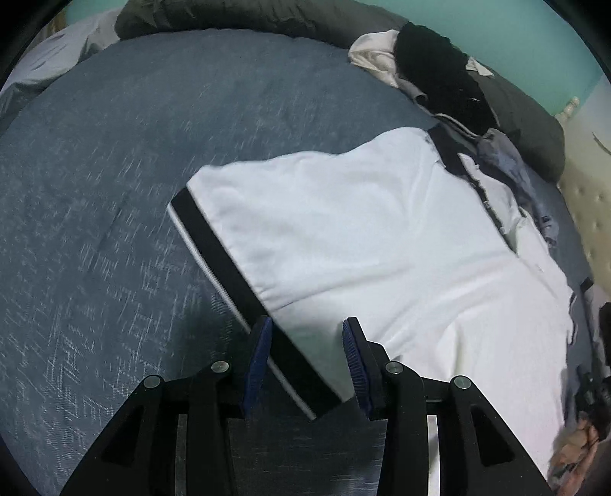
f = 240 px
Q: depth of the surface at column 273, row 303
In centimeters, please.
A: Roughly 13.1 centimeters from the viewpoint.
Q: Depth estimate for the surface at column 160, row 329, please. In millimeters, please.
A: Roughly 110 millimeters from the viewpoint.
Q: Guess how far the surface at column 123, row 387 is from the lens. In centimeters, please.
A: Somewhere near 8.7 centimeters.
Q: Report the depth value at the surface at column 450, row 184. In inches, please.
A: 9.6 inches or so.
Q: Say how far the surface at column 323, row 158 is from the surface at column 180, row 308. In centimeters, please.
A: Just about 16.1 centimeters.
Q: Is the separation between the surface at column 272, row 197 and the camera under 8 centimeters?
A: no
